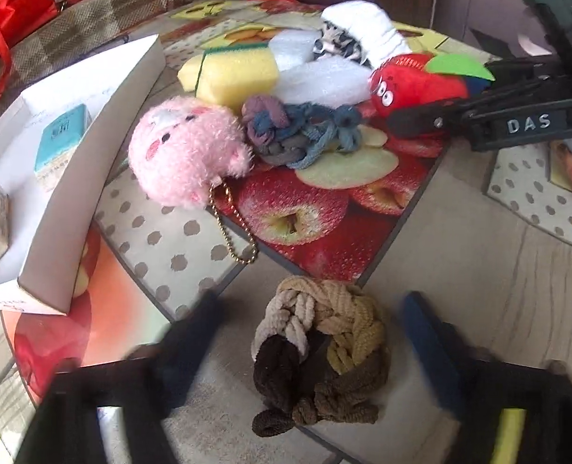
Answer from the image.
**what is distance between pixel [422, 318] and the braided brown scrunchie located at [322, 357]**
I'd say 41 mm.

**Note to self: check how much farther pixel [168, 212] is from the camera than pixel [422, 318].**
It's 63 mm deeper.

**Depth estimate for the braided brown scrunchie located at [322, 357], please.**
Close to 106 mm.

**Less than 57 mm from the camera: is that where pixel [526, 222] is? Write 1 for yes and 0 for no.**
0

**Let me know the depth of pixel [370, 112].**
191 mm, roughly.

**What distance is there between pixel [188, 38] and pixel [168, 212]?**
~332 mm

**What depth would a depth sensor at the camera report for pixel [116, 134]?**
Looks like 183 mm.

